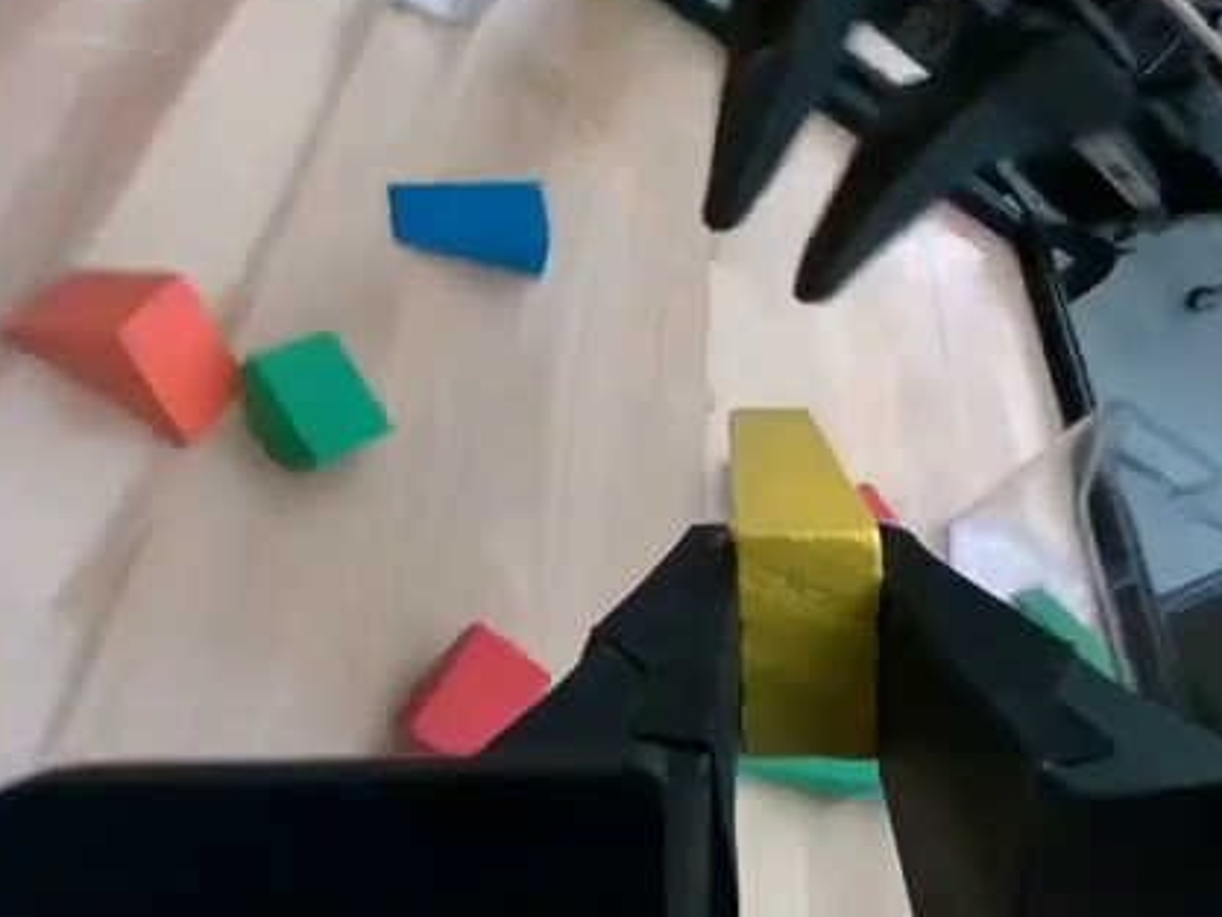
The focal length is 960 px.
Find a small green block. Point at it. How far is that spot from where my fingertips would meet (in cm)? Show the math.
Where the fingertips would meet: pixel (816, 556), depth ≈ 10.9 cm
Small green block: pixel (315, 408), depth ≈ 28.4 cm
Ahead = object depth − fingertip depth = 28.4 − 10.9 = 17.5 cm
Right of the fingertips ≈ -13.3 cm
Down from the fingertips ≈ -1.4 cm
Distance = √(ahead² + right² + down²) = √(17.5² + (-13.3)² + (-1.4)²) = 22.0 cm
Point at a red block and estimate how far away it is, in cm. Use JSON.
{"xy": [484, 684], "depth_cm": 27.5}
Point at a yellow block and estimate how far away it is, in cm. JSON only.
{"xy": [804, 520], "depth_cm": 9.9}
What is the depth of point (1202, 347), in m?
3.544
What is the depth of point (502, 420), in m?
0.353
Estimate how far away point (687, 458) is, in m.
0.405
